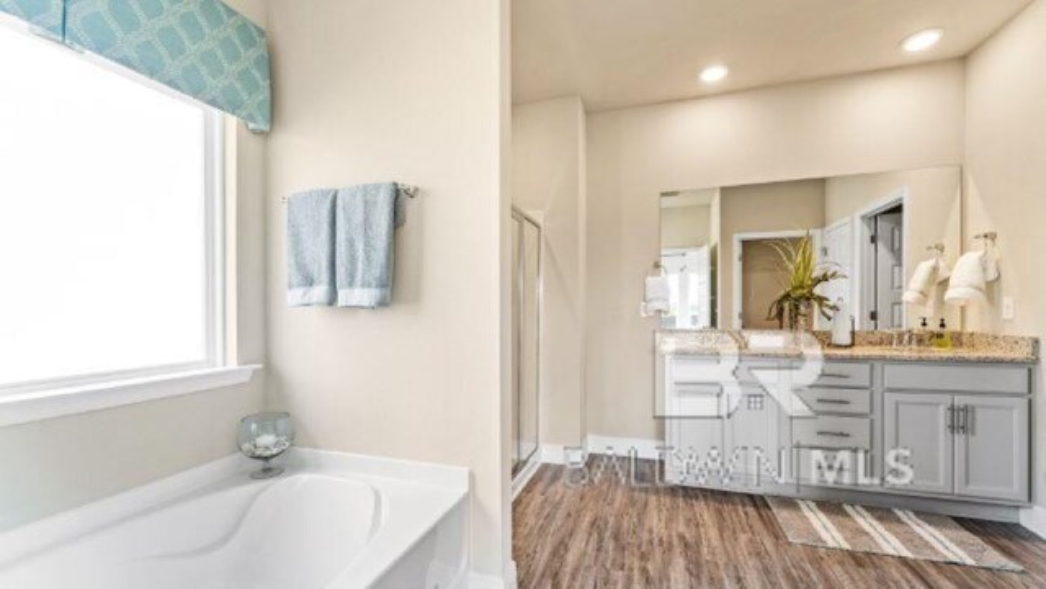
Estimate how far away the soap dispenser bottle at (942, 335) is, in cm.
272.7
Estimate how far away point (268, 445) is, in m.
1.83
